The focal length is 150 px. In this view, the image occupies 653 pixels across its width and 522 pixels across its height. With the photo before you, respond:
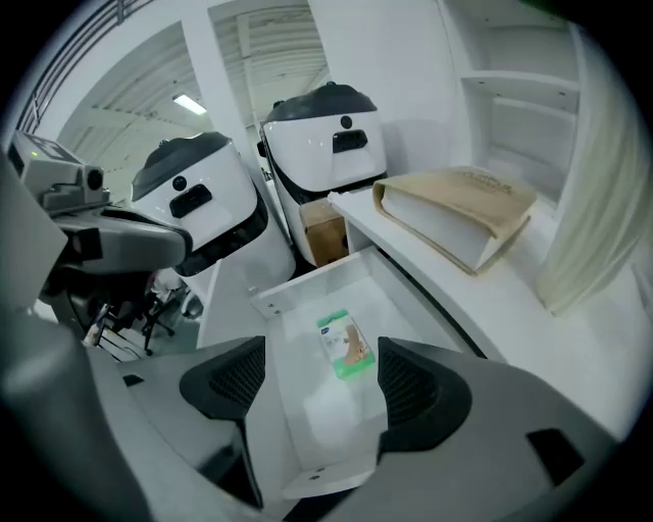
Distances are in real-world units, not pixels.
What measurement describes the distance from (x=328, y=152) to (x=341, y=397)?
71.5cm

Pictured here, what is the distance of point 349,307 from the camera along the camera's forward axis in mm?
330

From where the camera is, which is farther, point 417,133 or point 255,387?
point 417,133

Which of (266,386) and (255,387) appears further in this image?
(266,386)

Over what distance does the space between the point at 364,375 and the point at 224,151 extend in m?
0.799

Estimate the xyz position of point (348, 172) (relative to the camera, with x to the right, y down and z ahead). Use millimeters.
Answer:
(101, -377, 591)

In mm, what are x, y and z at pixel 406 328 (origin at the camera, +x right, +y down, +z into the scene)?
(157, 128, 262)

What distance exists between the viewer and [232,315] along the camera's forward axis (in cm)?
21.7

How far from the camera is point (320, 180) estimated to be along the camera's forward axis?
576 millimetres

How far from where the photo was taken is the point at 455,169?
0.186 metres

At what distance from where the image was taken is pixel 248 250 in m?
0.650

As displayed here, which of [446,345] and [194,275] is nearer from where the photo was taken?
[446,345]

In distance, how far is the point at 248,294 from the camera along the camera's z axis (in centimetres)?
30.8

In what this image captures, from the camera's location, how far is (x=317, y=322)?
0.319 meters

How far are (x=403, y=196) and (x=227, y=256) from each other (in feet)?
2.219

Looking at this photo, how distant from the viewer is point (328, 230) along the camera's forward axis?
16.55 inches

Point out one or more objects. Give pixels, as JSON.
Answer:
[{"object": "open white drawer", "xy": [306, 414]}]

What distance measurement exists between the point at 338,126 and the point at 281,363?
75.4 centimetres
